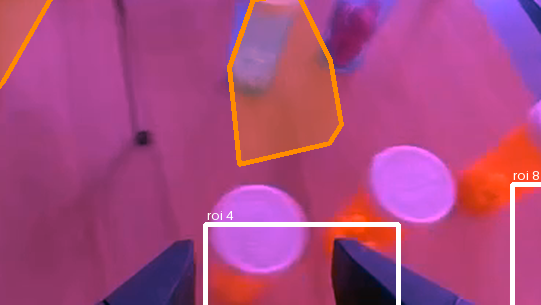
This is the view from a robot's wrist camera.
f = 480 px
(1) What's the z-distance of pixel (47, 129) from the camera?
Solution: About 35.2 centimeters from the camera.
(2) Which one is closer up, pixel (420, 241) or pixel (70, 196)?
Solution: Pixel (420, 241).
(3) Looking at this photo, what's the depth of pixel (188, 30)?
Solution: The depth is 23.8 centimeters.
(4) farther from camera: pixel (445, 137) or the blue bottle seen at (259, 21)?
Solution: Pixel (445, 137) is further.
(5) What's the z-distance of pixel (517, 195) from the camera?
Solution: 20.4 centimeters, roughly.
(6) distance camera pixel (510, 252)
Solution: It's about 20.8 centimeters away.
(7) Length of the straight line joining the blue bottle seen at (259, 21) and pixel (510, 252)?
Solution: About 14.3 centimeters, straight-line.
